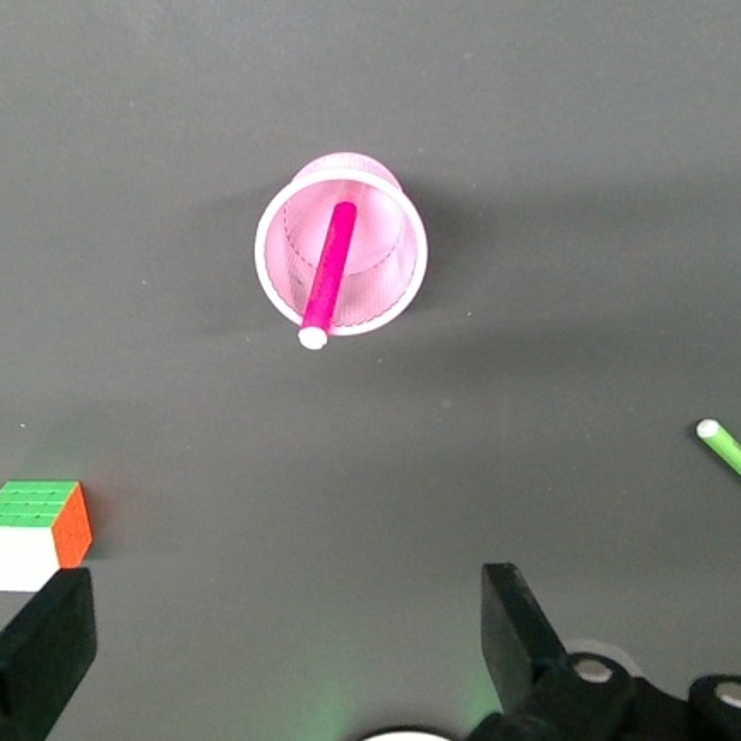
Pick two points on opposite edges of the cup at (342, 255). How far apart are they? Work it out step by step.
Actual size ~ 9.0 cm
Opposite edges: (292, 179), (387, 321)
Size in the image = sqrt((387 - 292)**2 + (321 - 179)**2) = 171 px
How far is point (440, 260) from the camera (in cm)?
44.6
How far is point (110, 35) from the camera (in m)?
0.40
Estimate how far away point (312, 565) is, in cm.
55.4
